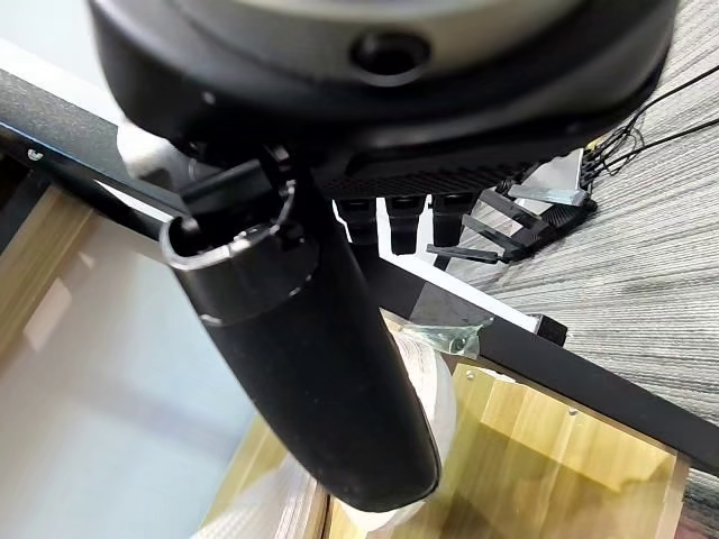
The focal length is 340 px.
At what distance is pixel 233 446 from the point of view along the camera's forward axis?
1.387 ft

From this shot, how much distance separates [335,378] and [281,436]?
0.076 feet

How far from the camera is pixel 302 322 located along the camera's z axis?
0.212ft

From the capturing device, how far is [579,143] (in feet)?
0.18

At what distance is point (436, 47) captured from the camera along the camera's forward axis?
0.04 m

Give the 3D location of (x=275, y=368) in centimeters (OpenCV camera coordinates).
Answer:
(-1.7, 1.8, 6.9)

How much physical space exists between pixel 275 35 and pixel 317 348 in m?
0.05

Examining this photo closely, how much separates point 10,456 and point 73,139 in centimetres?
40.8

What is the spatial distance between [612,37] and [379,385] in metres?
0.07

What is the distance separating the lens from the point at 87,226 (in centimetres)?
36.5

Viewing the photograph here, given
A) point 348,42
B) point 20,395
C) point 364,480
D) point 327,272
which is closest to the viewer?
point 348,42

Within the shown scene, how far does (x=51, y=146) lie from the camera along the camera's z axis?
0.469 ft

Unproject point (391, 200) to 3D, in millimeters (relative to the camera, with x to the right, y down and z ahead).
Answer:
(10, -23, 100)

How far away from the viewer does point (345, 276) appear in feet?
0.22

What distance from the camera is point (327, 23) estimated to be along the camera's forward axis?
0.04m

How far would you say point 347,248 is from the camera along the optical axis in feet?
0.23

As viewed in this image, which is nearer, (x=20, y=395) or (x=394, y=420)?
(x=394, y=420)

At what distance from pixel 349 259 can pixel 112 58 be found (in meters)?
0.05

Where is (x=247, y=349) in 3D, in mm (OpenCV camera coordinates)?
(-22, 14, 66)

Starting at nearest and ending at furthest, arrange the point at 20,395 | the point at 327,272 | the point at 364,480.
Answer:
the point at 327,272 < the point at 364,480 < the point at 20,395

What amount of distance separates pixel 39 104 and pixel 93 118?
0.074 feet

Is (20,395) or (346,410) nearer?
(346,410)

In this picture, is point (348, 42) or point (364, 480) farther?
point (364, 480)
